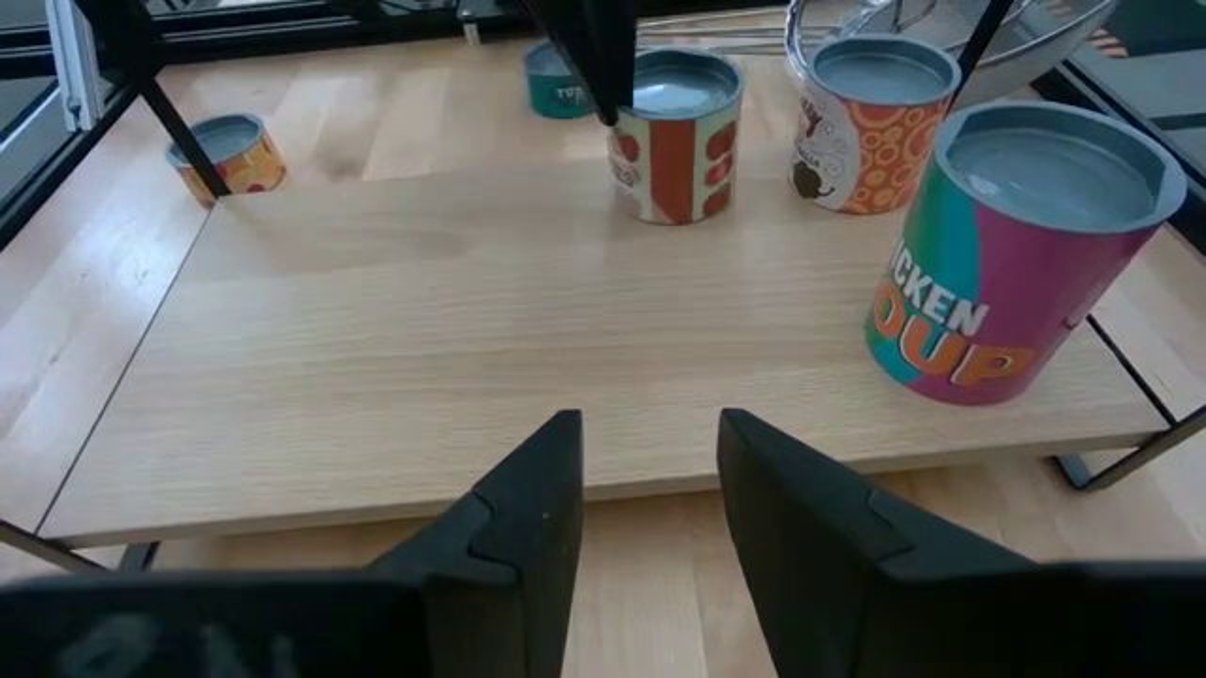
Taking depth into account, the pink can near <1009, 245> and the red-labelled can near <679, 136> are 13.5 centimeters apart.
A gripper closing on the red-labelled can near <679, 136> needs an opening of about 5.6 centimeters.
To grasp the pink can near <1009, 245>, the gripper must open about 6.8 centimeters.
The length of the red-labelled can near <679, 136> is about 8.0 centimeters.
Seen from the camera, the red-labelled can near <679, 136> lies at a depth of 26.1 centimeters.
